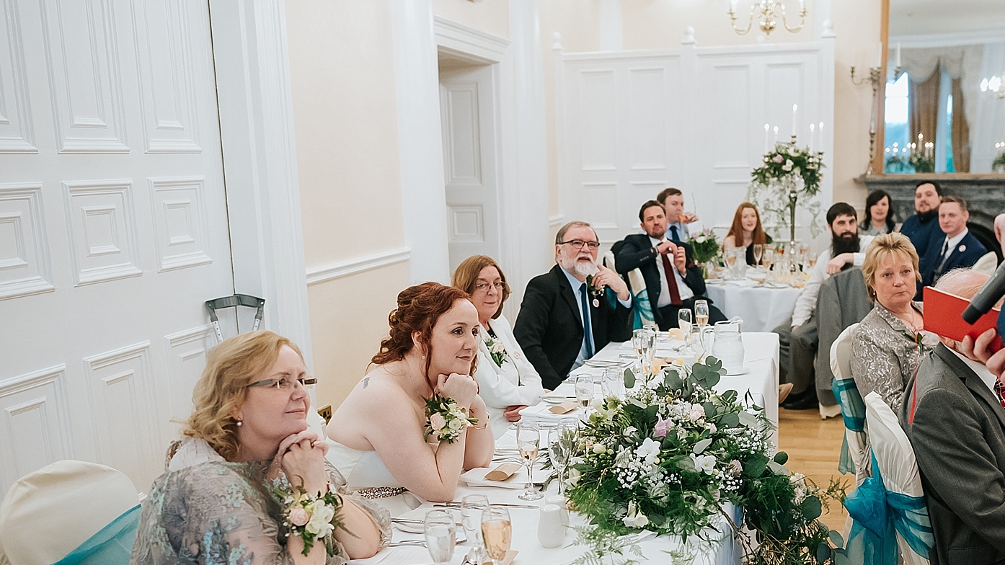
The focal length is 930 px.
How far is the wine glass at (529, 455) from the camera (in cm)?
252.9
